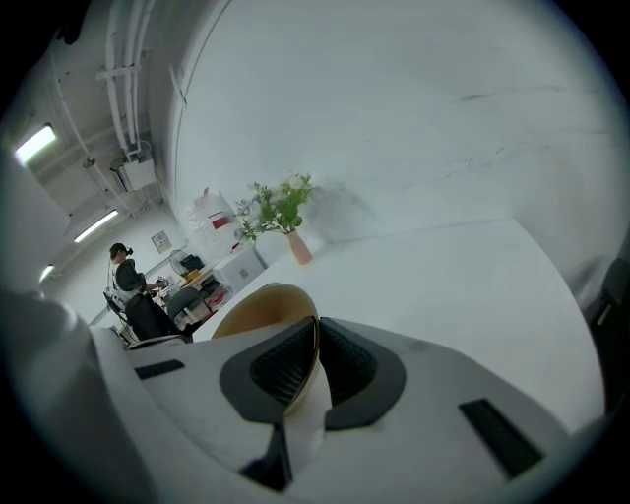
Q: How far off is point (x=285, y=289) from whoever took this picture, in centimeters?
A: Approximately 13.7 centimeters
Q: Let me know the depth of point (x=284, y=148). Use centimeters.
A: Approximately 48.7 centimeters
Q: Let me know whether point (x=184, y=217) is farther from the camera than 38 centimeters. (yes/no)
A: Yes
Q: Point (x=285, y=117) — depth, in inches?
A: Approximately 16.2 inches
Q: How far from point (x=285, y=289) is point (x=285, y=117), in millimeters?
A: Approximately 568 millimeters
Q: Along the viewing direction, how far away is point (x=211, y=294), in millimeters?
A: Approximately 3498 millimeters
